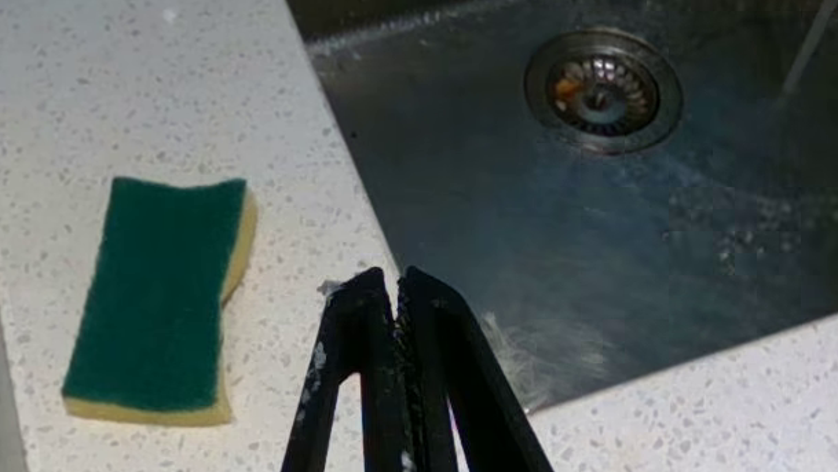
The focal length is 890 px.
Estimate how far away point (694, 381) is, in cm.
32.9
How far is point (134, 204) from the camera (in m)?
0.397
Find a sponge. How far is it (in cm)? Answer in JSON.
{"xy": [158, 296], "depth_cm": 36.8}
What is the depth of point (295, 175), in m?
0.404
